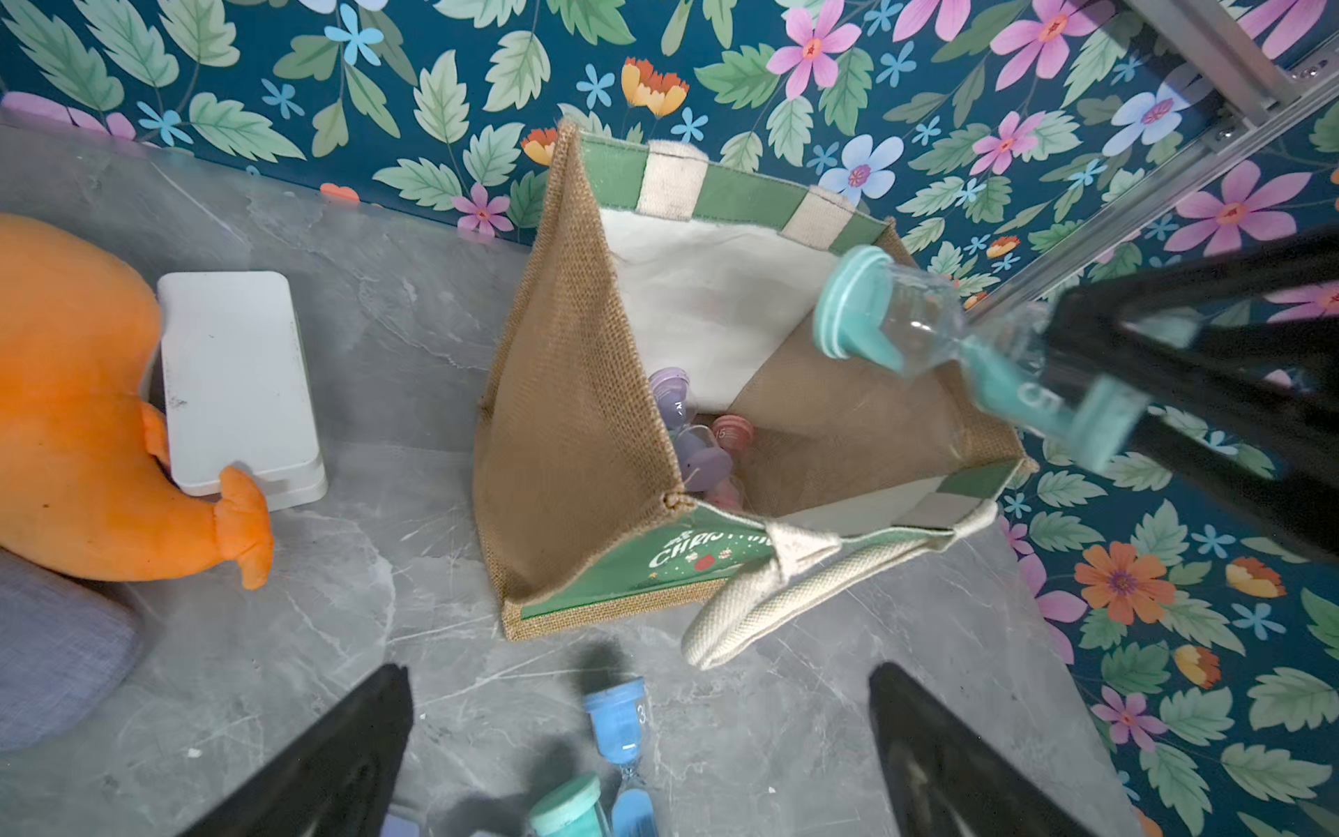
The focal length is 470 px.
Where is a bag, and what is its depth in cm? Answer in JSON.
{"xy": [685, 254], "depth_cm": 30.4}
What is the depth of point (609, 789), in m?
0.310
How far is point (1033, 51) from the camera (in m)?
0.432
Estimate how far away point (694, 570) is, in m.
0.331
